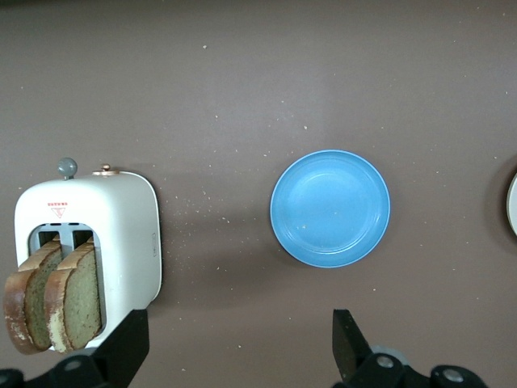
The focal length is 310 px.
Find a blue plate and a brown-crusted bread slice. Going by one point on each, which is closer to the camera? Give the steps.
Blue plate: at (331, 198), depth ≈ 53.2 cm
Brown-crusted bread slice: at (24, 310), depth ≈ 31.5 cm
Comparison: 31.5 < 53.2
Closer to the camera: brown-crusted bread slice
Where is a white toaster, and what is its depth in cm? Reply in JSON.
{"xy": [108, 205], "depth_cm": 38.0}
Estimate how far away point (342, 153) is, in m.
0.510
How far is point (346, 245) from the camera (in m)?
0.540
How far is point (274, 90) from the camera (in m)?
0.516
